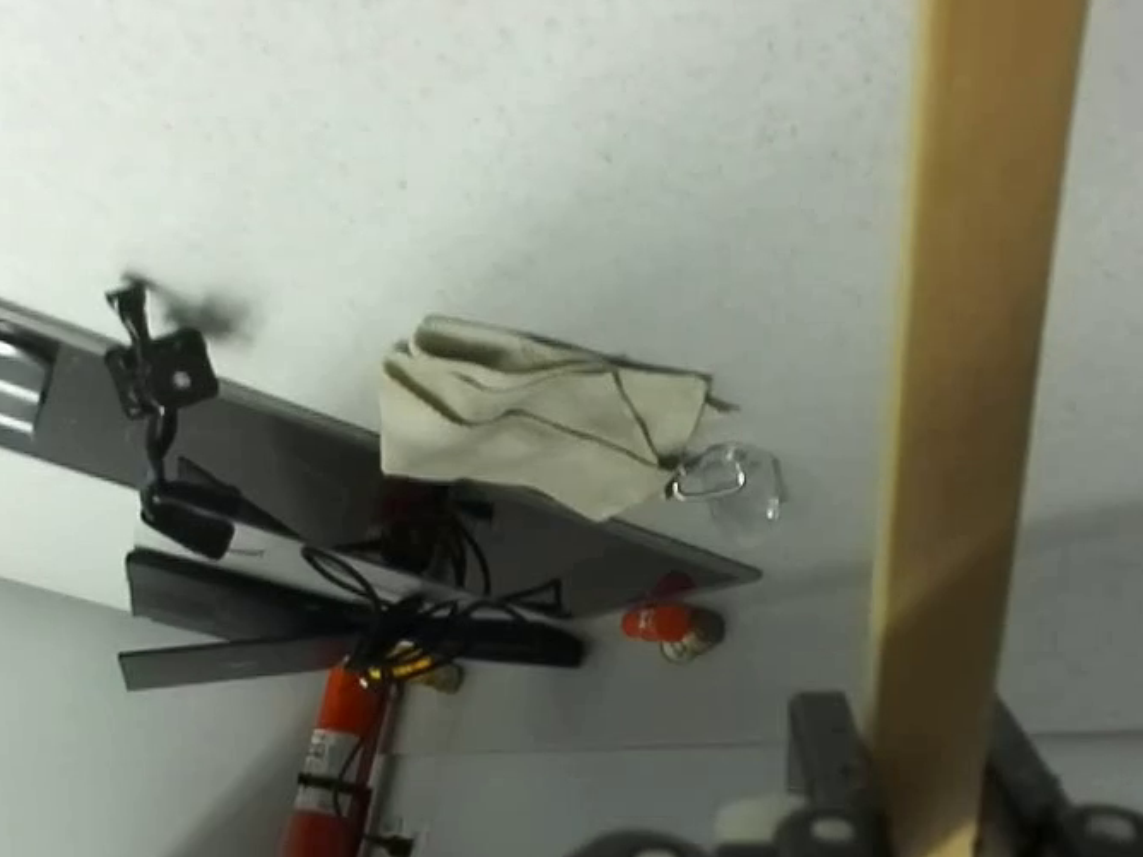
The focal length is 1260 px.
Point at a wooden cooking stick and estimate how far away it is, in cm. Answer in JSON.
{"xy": [962, 479], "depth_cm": 13.2}
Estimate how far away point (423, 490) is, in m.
0.812
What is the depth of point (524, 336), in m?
0.547
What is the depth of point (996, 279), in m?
0.123
